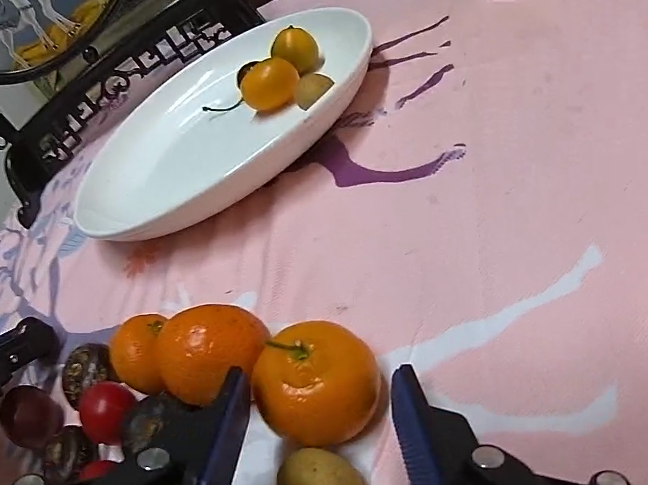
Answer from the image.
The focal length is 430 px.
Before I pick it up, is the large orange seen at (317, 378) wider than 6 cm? nope
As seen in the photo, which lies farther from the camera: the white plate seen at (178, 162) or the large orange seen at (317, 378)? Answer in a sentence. From the camera's viewpoint, the farther of the white plate seen at (178, 162) and the large orange seen at (317, 378) is the white plate.
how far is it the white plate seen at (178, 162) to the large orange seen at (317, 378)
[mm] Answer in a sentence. The estimated distance from the large orange seen at (317, 378) to the white plate seen at (178, 162) is 248 mm.
